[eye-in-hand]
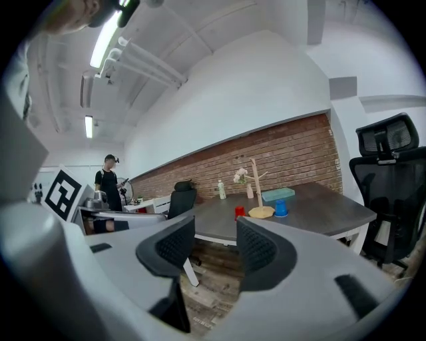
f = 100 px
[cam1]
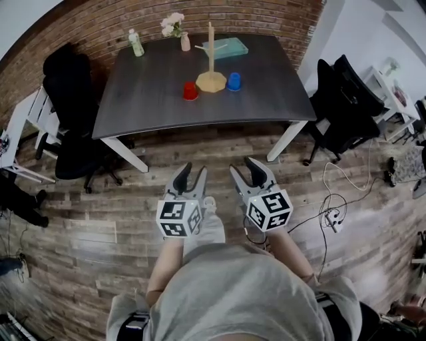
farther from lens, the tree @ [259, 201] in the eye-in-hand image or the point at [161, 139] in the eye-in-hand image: point at [161, 139] in the eye-in-hand image
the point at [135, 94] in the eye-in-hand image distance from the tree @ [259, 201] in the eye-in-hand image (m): 3.3
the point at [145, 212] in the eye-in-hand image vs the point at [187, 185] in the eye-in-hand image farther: point at [145, 212] in the eye-in-hand image
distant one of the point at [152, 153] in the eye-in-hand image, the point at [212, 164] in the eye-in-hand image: point at [152, 153] in the eye-in-hand image
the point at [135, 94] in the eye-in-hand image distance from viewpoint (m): 1.8
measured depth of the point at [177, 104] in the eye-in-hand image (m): 1.6
